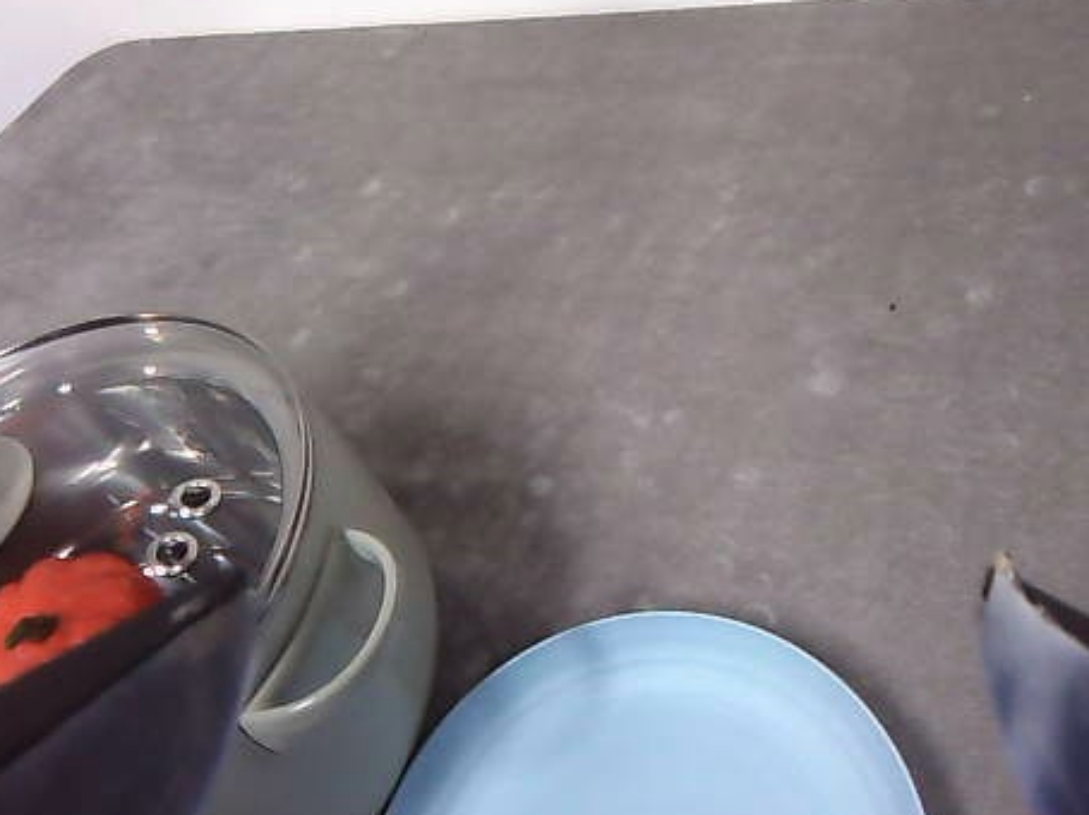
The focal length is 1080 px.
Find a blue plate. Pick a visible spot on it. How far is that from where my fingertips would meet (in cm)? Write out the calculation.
Where the fingertips would meet: pixel (618, 595), depth ≈ 13.4 cm
Blue plate: pixel (687, 751), depth ≈ 41.6 cm
Forward = object depth - fingertip depth = 41.6 - 13.4 = 28.2 cm
Right of the fingertips ≈ 2.6 cm
Down from the fingertips ≈ 11.4 cm
Total distance = sqrt(forward^2 + right^2 + down^2) = sqrt(28.2^2 + 2.6^2 + 11.4^2) = 30.5 cm
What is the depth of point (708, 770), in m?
0.409
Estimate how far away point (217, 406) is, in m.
0.453
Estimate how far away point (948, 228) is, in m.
0.565
